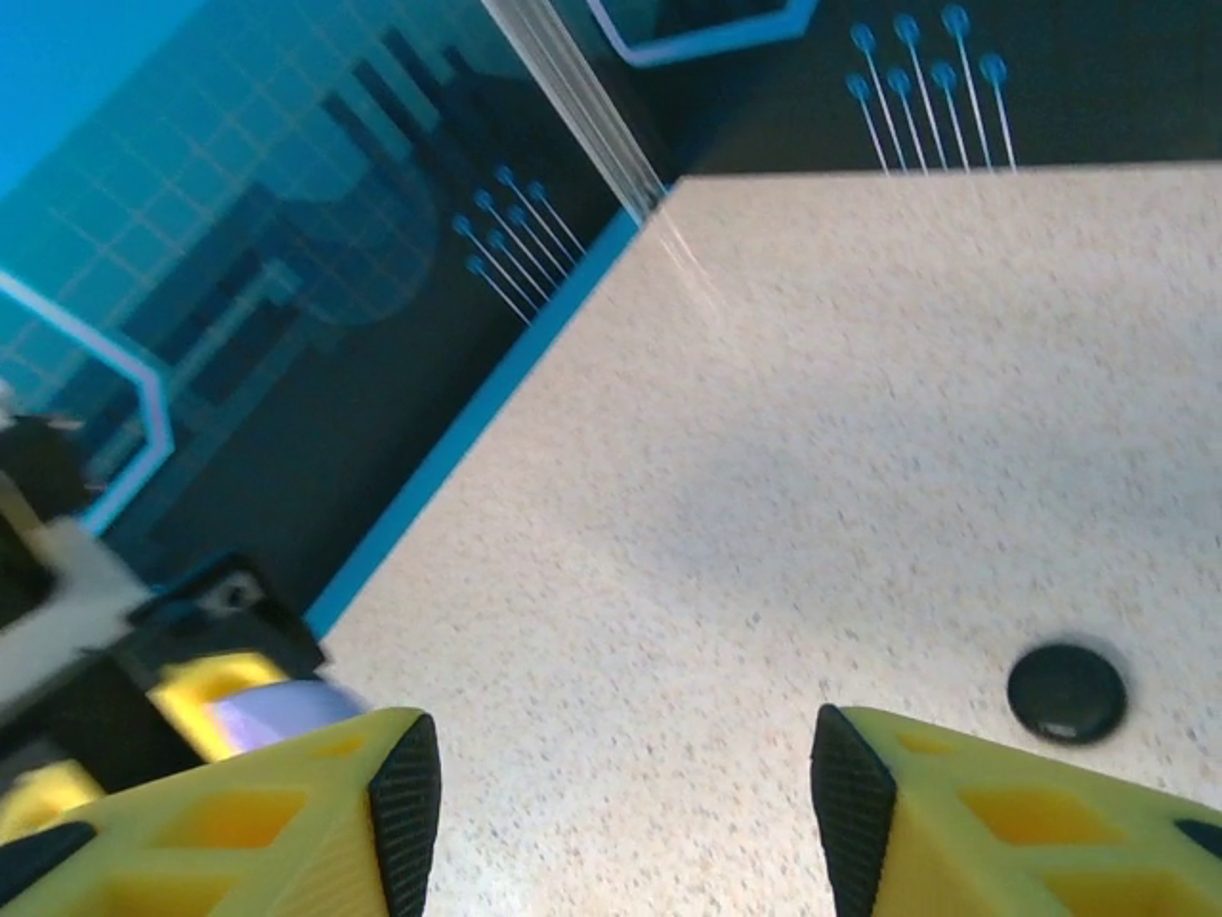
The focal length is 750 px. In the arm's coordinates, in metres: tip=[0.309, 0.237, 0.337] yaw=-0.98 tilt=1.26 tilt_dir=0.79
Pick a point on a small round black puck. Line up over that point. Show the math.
Small round black puck: pixel (1066, 692)
Where the gripper would land: below the picture
Offset right in the picture ≈ 0.056 m
Offset up in the picture ≈ 0.117 m
Picture right, in the arm's axes = (cos(yaw), sin(yaw)) = (cos(-0.98), sin(-0.98)) = (0.557, -0.830)
Picture up, in the arm's axes = (-sin(yaw), cos(yaw)) = (0.830, 0.557)
Move = offset right · picture right + offset up · picture up = 0.056 · (0.557, -0.830) + 0.117 · (0.830, 0.557) = (0.128, 0.019) m
Target = tip + move = (0.309, 0.237) + (0.128, 0.019) = (0.437, 0.256) m
Length of the move = √(0.128² + 0.019²) = 0.129 m
Lined up already (within 0.02 m)? 0.129 ≥ 0.02, so no
